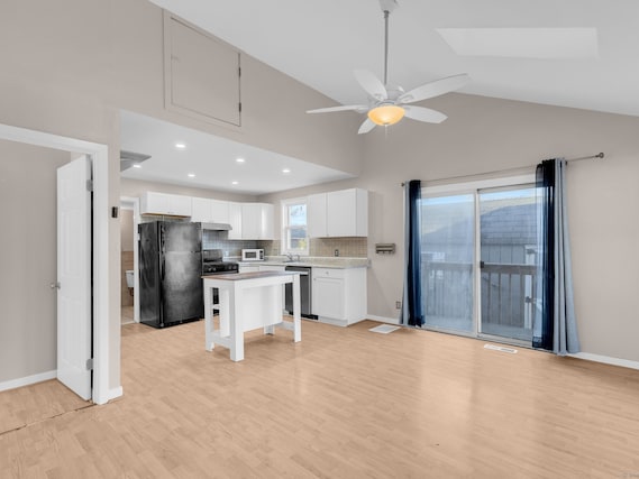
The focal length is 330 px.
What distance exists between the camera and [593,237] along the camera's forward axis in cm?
348

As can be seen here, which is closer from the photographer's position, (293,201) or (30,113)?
(30,113)

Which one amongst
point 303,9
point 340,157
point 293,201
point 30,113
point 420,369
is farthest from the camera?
point 293,201

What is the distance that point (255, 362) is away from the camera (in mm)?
3502

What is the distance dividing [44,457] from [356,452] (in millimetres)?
1877

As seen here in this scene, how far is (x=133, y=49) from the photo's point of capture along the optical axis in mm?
2782

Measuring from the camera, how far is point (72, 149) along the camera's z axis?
99.9 inches

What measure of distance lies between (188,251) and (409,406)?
13.6 feet

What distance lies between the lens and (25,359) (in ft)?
9.93

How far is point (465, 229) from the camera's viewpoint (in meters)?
4.46

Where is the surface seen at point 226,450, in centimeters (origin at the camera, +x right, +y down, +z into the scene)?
(-57, 130, 202)

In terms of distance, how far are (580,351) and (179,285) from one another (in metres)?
5.33

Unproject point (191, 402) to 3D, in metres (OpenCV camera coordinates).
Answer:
(-1.03, 1.31, 2.64)

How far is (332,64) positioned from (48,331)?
13.2ft

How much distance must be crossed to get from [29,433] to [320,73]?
14.2 ft

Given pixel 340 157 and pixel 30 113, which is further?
pixel 340 157

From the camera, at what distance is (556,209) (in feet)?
11.7

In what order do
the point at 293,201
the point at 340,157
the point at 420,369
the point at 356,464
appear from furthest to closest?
1. the point at 293,201
2. the point at 340,157
3. the point at 420,369
4. the point at 356,464

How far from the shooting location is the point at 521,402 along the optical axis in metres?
2.59

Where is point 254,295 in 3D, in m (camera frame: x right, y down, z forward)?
(-0.82, 0.71, 4.14)

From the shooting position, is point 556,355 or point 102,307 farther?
point 556,355

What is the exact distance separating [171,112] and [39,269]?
1.93 m

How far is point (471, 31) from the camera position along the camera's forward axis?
2.44 m
